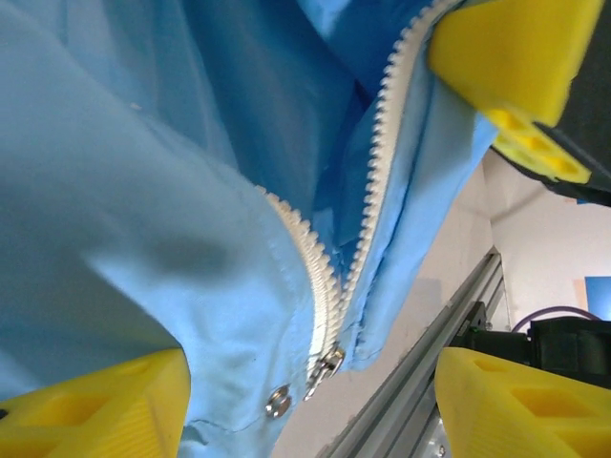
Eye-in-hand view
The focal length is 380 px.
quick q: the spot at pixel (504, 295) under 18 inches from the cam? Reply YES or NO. NO.
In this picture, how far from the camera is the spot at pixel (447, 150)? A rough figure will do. Roughly 11 centimeters.
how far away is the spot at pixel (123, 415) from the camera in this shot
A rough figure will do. Roughly 6 centimeters.
